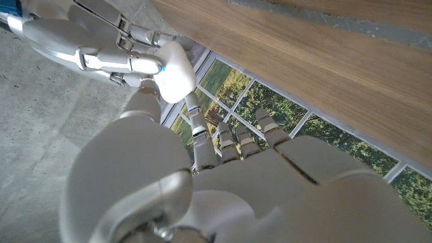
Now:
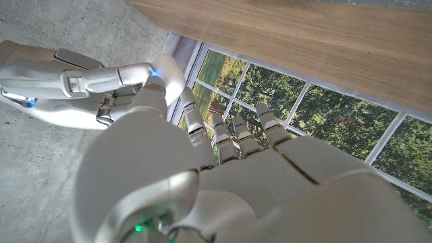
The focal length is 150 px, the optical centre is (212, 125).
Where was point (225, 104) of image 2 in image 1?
[223, 115]
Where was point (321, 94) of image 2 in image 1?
[321, 126]
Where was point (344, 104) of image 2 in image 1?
[343, 141]
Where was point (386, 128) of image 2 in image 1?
[384, 175]
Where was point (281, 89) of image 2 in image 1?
[282, 112]
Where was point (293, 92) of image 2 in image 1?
[294, 118]
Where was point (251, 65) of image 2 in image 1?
[255, 82]
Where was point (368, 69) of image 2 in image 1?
[374, 110]
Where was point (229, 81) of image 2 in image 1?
[231, 93]
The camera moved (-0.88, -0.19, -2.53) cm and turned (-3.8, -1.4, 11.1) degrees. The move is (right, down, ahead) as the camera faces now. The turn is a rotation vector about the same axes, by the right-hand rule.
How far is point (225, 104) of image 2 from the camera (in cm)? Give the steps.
In image 1: (223, 115)
Lens distortion: small
Corrected for the turn = (223, 115) rotated by (3.8, 1.4, -11.1) degrees = (224, 103)
Shift in x = 224 - 225 = -1 px, too small to triangulate
Depth: about 56.5 cm
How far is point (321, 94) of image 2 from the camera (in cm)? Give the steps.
In image 1: (321, 126)
Lens distortion: small
Corrected for the turn = (321, 126) rotated by (3.8, 1.4, -11.1) degrees = (325, 94)
Shift in x = 325 - 321 = 4 px, too small to triangulate
Depth: about 41.4 cm
